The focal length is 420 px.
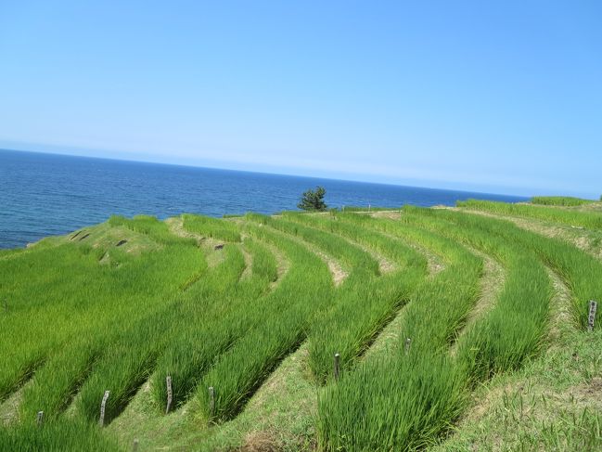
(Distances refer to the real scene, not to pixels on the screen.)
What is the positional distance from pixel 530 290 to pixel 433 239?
6.94 meters

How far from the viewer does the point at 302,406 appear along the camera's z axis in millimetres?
4582

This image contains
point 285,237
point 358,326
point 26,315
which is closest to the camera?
point 358,326

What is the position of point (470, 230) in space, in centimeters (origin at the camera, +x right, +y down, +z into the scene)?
(622, 17, 1524)

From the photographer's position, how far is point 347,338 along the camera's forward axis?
6323 millimetres

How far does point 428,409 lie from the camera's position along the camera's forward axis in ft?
13.7

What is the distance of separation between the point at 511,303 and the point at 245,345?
4441mm

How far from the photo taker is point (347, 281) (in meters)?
10.4

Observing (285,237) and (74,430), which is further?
(285,237)

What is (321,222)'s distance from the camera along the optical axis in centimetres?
2058

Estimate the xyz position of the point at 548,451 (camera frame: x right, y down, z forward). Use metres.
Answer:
(1.94, 1.76, 3.25)

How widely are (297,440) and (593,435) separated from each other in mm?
2481

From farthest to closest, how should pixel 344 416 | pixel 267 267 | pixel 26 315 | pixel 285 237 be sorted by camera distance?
pixel 285 237 > pixel 267 267 > pixel 26 315 > pixel 344 416

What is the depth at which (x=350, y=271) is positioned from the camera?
1259cm

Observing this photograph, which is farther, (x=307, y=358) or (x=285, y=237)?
(x=285, y=237)

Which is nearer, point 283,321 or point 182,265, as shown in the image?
point 283,321

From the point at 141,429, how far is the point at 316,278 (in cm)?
630

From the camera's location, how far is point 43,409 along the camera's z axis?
5.75 metres

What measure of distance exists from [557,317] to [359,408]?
4.70 metres

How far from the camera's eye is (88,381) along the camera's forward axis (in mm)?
6023

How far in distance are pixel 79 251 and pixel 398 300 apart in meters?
14.8

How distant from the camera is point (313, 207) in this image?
3981cm

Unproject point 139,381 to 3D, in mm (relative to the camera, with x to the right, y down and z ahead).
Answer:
(-2577, 2489, 6643)
